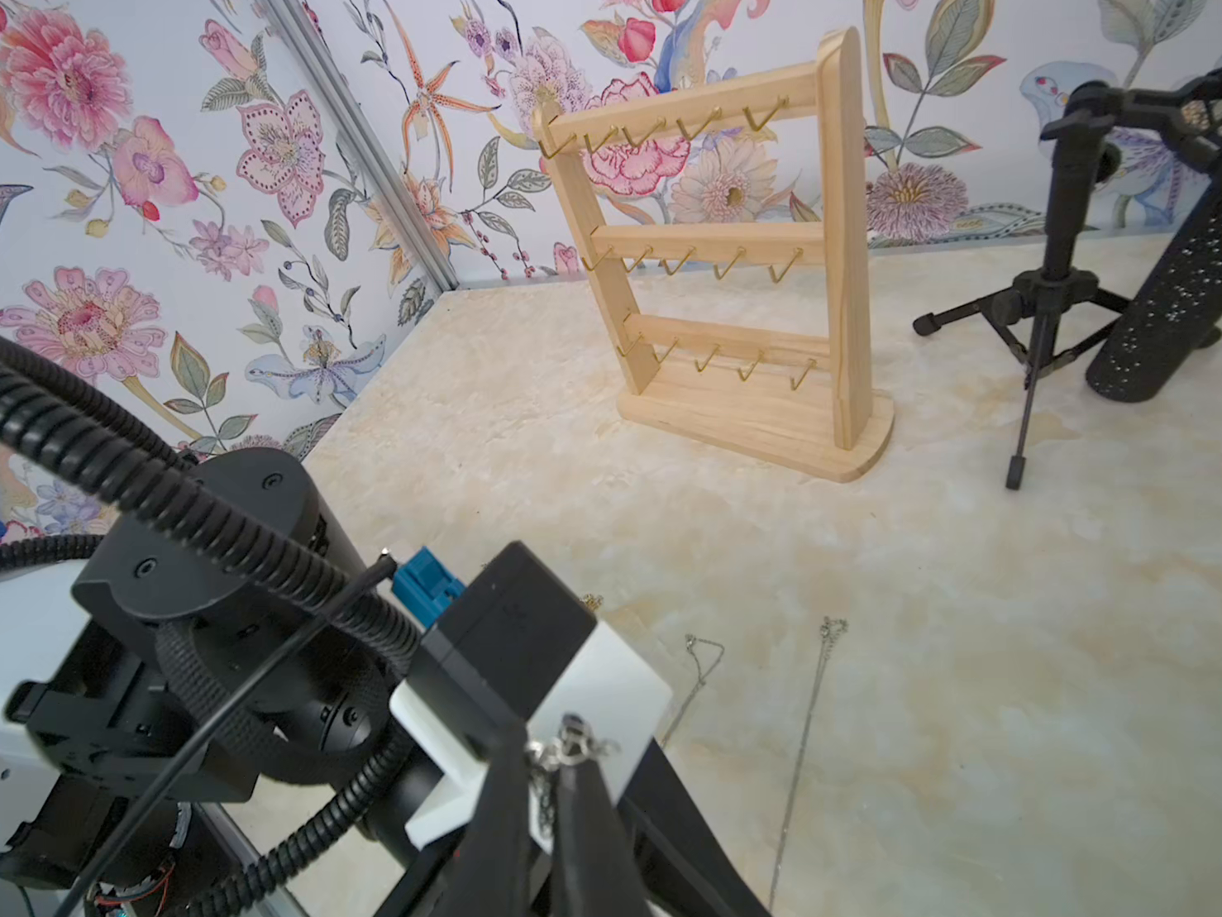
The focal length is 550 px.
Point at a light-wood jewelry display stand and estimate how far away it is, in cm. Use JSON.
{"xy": [815, 427], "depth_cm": 46.5}
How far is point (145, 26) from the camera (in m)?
0.674
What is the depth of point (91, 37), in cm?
63.7
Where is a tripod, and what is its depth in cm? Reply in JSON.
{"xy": [1047, 288], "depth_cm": 36.0}
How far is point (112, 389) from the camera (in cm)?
69.0
